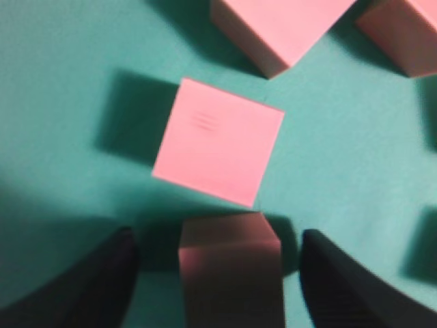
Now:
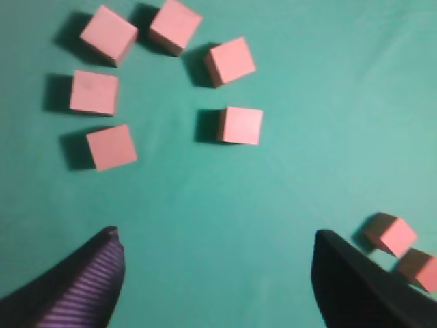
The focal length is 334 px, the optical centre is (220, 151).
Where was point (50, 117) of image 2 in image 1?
[135, 178]
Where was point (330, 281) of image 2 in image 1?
on the gripper
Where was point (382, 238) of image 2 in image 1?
out of view
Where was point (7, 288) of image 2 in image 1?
out of view
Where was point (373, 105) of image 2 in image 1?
out of view
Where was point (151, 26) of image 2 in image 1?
out of view
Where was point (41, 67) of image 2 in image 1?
[143, 66]
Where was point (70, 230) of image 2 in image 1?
out of view
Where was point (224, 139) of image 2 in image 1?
out of view
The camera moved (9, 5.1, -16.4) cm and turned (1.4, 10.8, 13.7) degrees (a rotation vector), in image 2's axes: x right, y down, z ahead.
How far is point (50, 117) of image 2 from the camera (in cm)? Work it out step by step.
In image 1: (135, 178)
Lens distortion: small
Without the rotation = (135, 178) rotated by (-1.4, -10.8, -13.7) degrees = (75, 217)
Parallax in y = 217 - 117 = 100 px
Pixels from centre = 217 - 151 = 66 px
Depth = (focal length · move down - pixels from centre · move ahead) / parallax = (334 · 5.1 - 66 · (-16.4)) / 100 = (1703.4 - (-1082.4)) / 100 = 2785.8 / 100 = 27.9 cm
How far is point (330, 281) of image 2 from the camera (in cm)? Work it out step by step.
In image 1: it moves with the camera, so can't triangulate
Depth by eye ≈ 10.2 cm
